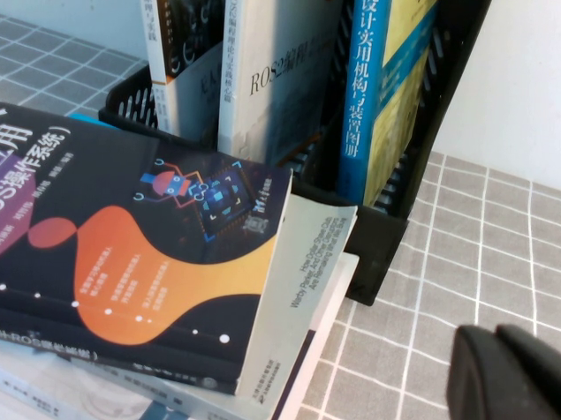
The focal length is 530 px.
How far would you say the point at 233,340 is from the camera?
26.7 cm

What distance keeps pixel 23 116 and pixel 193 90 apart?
0.14 metres

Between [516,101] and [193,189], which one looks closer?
[193,189]

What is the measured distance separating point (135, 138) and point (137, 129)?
0.05m

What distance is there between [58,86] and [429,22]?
1.283 feet

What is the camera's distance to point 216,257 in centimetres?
30.9

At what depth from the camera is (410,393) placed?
0.37 metres

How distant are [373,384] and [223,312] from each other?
143 millimetres

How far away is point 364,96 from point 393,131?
4.59 inches

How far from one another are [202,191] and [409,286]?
197 mm

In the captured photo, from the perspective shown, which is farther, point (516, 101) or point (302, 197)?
point (516, 101)

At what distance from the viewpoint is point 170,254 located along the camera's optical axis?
30.4cm

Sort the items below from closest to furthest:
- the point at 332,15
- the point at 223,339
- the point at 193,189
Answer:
1. the point at 223,339
2. the point at 193,189
3. the point at 332,15

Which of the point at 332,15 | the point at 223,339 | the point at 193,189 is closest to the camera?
the point at 223,339

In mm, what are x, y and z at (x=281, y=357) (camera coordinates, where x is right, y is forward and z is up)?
(0, 283, -79)

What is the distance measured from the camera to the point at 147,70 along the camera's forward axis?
49.1 centimetres

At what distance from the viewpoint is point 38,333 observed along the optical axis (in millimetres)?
259

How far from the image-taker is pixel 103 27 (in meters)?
0.66

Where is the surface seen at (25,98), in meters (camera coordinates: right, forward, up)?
(-0.265, 0.564, 0.116)

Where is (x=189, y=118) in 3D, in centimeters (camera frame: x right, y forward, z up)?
(-8.0, 47.2, 8.0)

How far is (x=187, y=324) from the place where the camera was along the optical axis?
27.0 centimetres

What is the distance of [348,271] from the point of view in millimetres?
383
